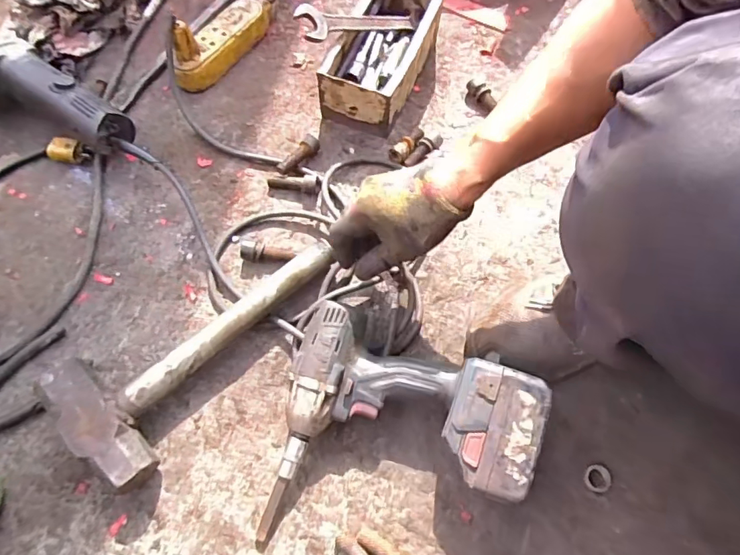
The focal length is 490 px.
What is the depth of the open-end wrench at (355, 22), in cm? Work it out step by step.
Edges: (293, 16), (414, 29)
Actual size across the line of sight ≈ 16.1 cm
Size in pixels = √((414 - 293)² + (29 - 16)²) = 122 px
Depth = focal length × actual size / size in pixels = 490 × 16.1 / 122 = 64.7 cm
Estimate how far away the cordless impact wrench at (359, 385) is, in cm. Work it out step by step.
Edges: (286, 417), (548, 417)
Actual size across the line of sight ≈ 25.4 cm
Size in pixels = 548 - 286 = 262 px
Depth = focal length × actual size / size in pixels = 490 × 25.4 / 262 = 47.5 cm
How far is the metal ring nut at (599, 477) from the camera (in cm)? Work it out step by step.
Edges: (597, 463), (597, 494)
Actual size across the line of sight ≈ 3.1 cm
Size in pixels = 494 - 463 = 31 px
Depth = focal length × actual size / size in pixels = 490 × 3.1 / 31 = 49.0 cm
